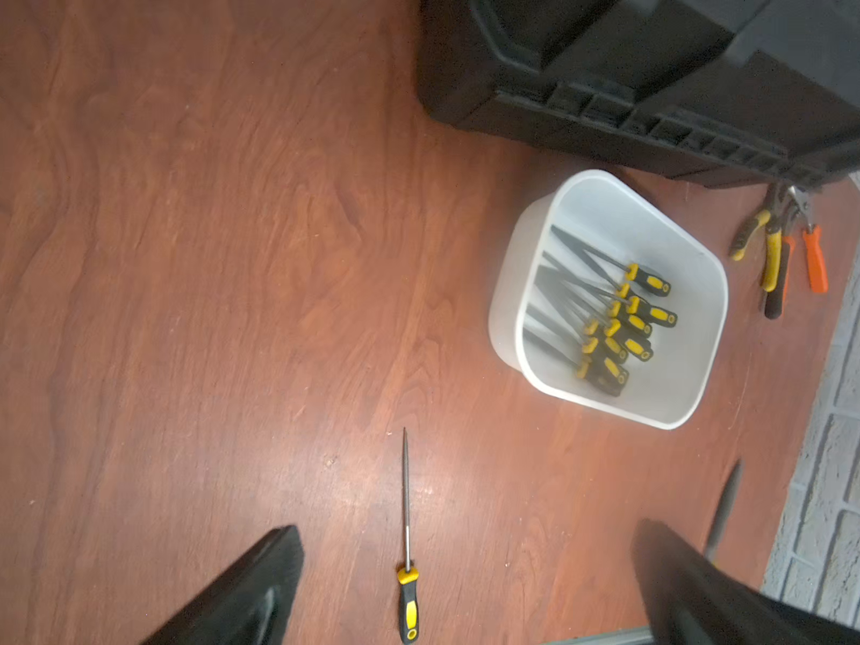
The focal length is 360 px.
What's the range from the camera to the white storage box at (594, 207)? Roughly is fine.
Measured from the camera, the white storage box is 320 millimetres away.
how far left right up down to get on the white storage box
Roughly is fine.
The end effector points straight at the white storage box after shifting 110 millimetres right and 35 millimetres up.
